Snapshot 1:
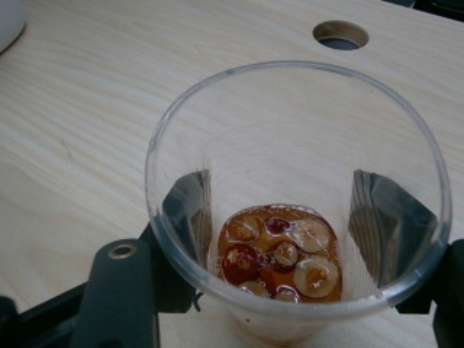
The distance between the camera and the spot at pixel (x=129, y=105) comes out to 0.227 m.
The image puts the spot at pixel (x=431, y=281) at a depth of 0.070 m.
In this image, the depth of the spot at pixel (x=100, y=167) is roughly 0.194 m.
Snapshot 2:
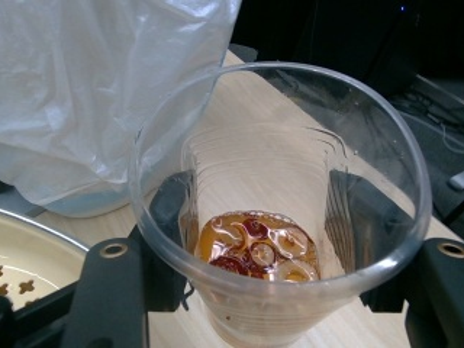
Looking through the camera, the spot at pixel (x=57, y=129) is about 0.199 m away.
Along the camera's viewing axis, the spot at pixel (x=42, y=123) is 0.196 m out.
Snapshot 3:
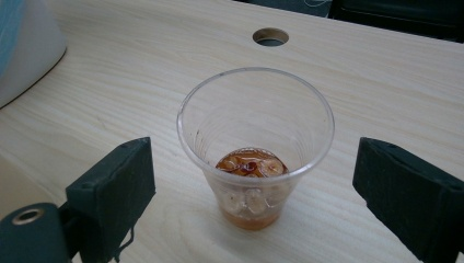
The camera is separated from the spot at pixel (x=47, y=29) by 0.284 m.
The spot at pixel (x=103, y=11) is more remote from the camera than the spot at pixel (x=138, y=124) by 0.162 m.
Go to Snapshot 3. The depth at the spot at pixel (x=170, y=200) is 0.182 m.
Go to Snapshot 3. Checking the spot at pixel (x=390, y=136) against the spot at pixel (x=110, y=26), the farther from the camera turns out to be the spot at pixel (x=110, y=26).
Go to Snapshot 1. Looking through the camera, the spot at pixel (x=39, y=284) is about 0.154 m away.
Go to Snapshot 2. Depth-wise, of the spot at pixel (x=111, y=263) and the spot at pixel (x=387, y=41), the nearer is the spot at pixel (x=111, y=263).
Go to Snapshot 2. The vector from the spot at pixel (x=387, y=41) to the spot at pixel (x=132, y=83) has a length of 1.542 m.
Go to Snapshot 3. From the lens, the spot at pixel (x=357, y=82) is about 0.260 m away.
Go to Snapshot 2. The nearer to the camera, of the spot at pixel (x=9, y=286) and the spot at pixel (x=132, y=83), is the spot at pixel (x=9, y=286).
